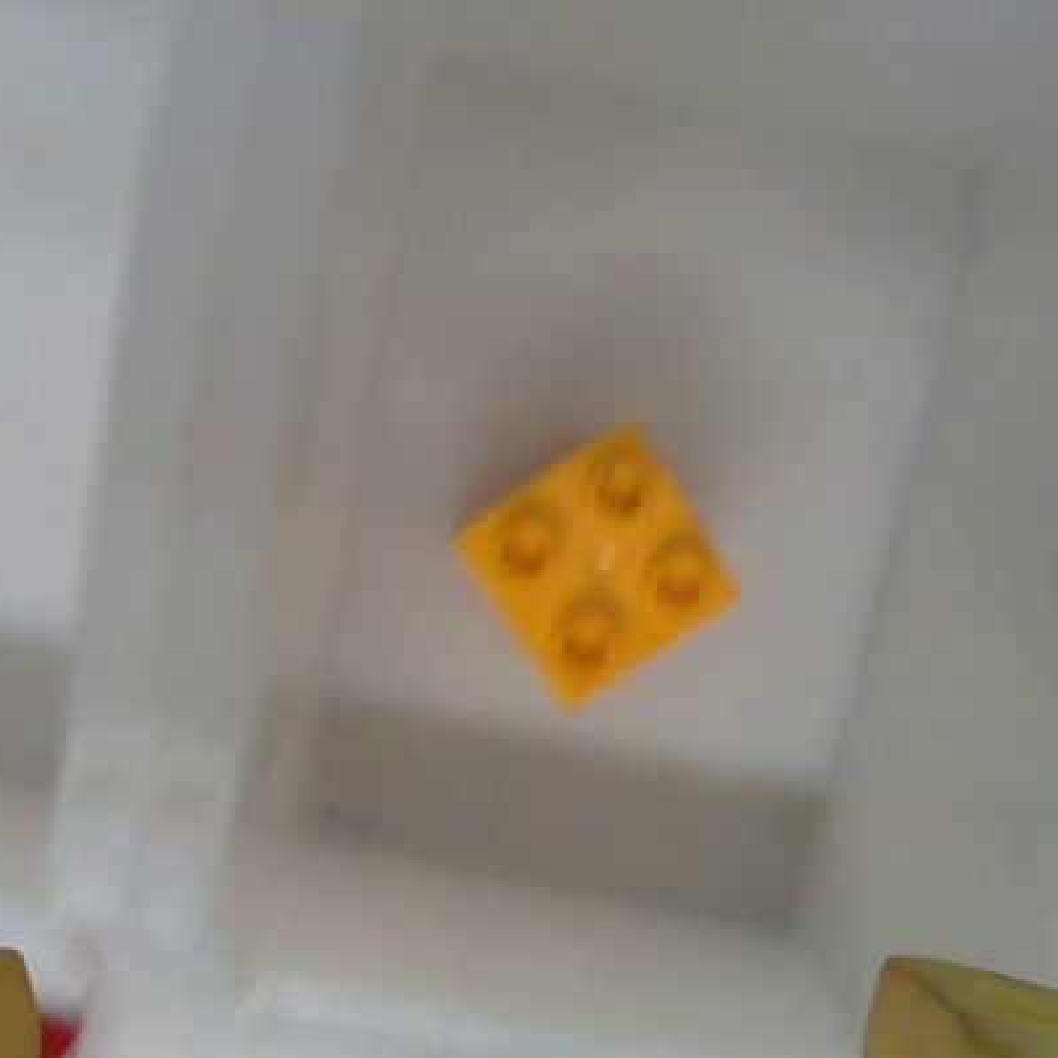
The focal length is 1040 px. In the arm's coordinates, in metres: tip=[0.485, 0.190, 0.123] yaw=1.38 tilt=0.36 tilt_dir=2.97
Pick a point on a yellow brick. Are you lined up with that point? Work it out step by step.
Yellow brick: at (600, 560)
Going straight down, the gripper lands at: (457, 751)
Error right in the image ≈ 0.021 m
Error up in the image ≈ 0.038 m
Image right, in the arm's axes = (cos(yaw), sin(yaw)) = (cos(1.38), sin(1.38)) = (0.190, 0.982)
Image up, in the arm's axes = (-sin(yaw), cos(yaw)) = (-0.982, 0.190)
Move = error right * image right + error up * image up = 0.021 * (0.190, 0.982) + 0.038 * (-0.982, 0.190) = (-0.033, 0.028) m
Target = tip + move = (0.485, 0.190) + (-0.033, 0.028) = (0.452, 0.218) m
Length of the move = sqrt((-0.033)^2 + 0.028^2) = 0.043 m
Lined up (within 0.02 m)? 0.043 >= 0.02, so no
